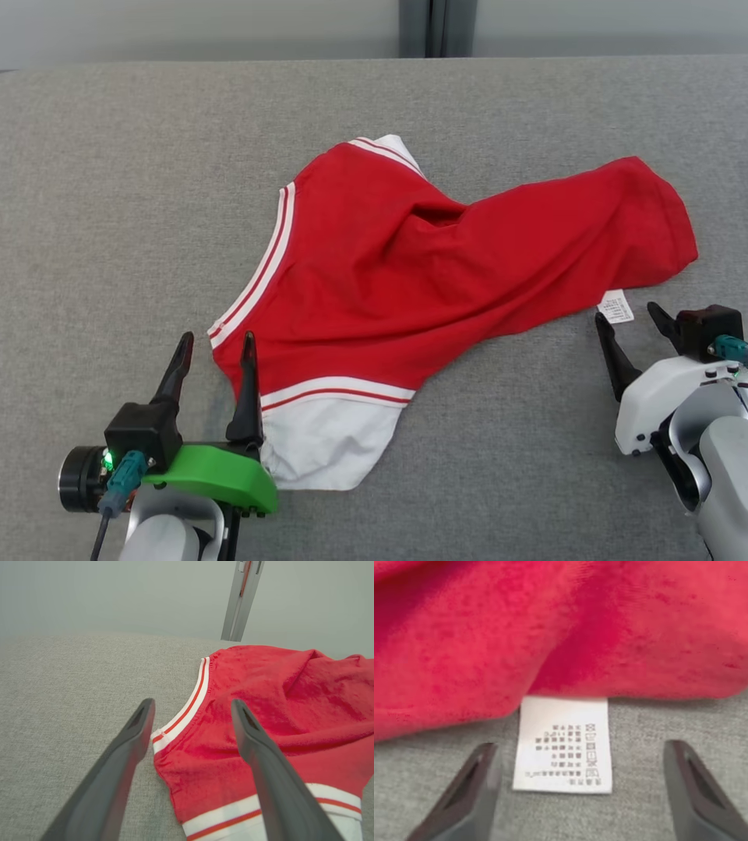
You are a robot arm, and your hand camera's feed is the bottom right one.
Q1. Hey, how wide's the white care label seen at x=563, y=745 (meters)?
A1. 0.026 m

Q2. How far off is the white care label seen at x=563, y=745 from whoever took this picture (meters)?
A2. 0.115 m

